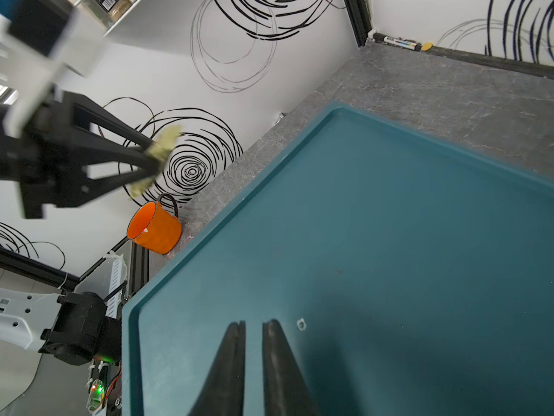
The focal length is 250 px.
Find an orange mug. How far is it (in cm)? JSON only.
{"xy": [153, 228], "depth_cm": 52.9}
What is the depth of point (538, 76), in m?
0.33
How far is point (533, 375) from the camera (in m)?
0.07
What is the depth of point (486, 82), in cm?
36.6
